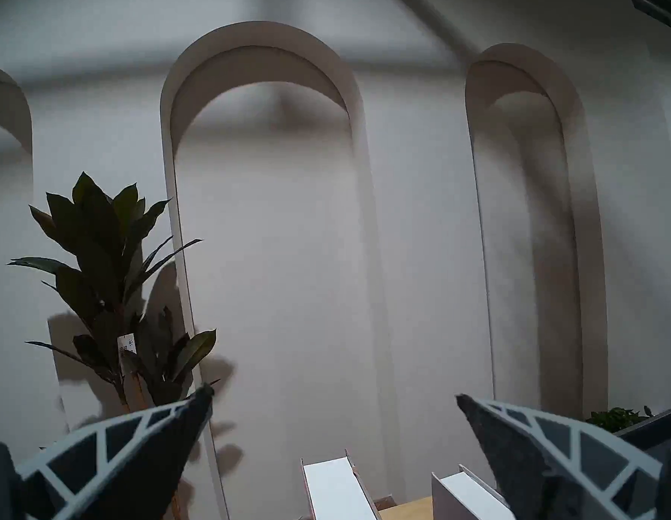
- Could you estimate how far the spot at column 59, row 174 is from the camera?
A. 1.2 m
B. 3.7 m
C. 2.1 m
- A. 1.2 m
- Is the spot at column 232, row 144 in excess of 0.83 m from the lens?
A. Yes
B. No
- A. Yes
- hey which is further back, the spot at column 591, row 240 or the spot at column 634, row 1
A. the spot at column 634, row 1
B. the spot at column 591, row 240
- A. the spot at column 634, row 1
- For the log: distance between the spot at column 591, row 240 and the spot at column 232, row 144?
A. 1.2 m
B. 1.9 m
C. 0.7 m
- B. 1.9 m
